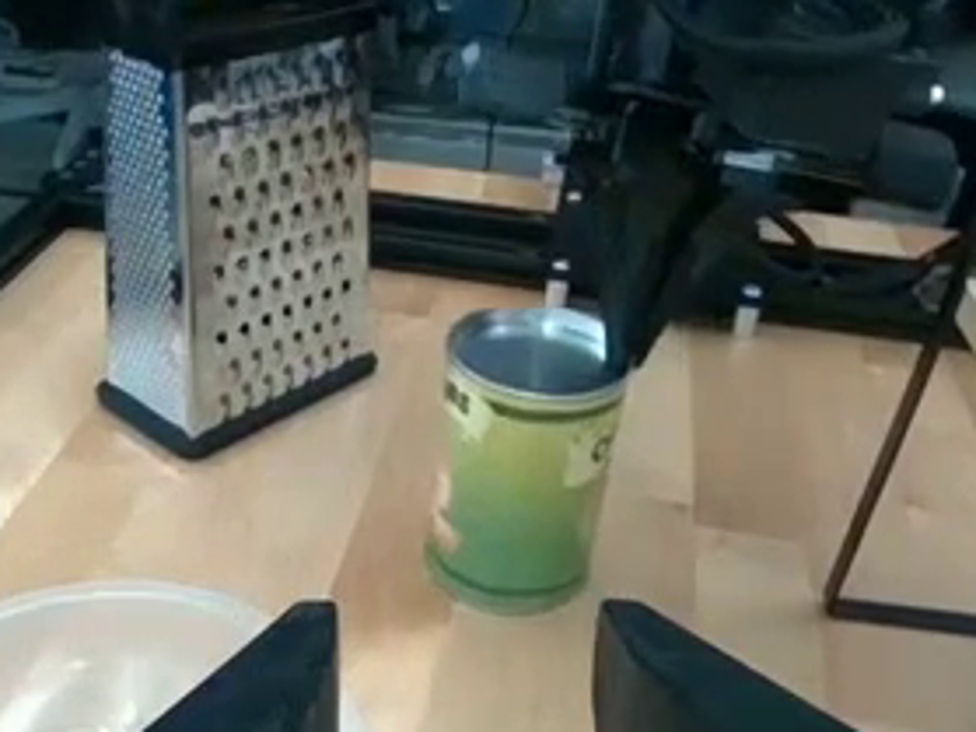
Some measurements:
Input: Suppose the grater gets flicked horizontally so it leaves the picture as soon as possible. Does it go left or right?
Output: Left.
Input: Should the operator aim the camera further left or right to push the grater out of the frame sooner?
Output: Right.
